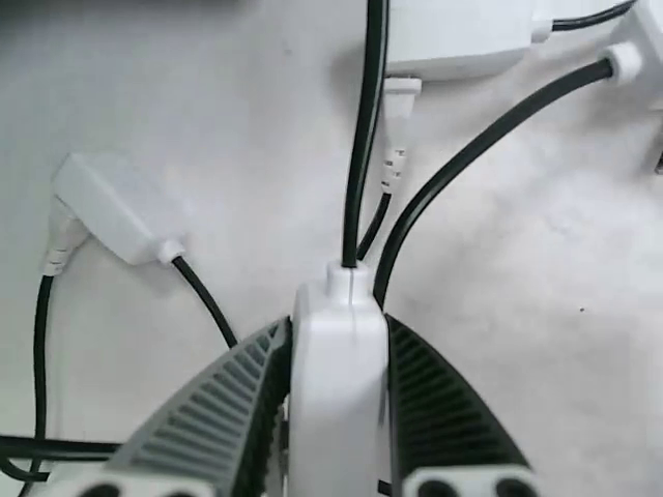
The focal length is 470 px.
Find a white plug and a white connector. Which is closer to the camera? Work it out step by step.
White plug: pixel (102, 192), depth ≈ 17.4 cm
White connector: pixel (401, 90), depth ≈ 15.3 cm
Compare the depths: 15.3 < 17.4
Closer to the camera: white connector
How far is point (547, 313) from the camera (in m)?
0.158
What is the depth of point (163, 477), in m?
0.077
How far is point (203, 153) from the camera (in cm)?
17.0
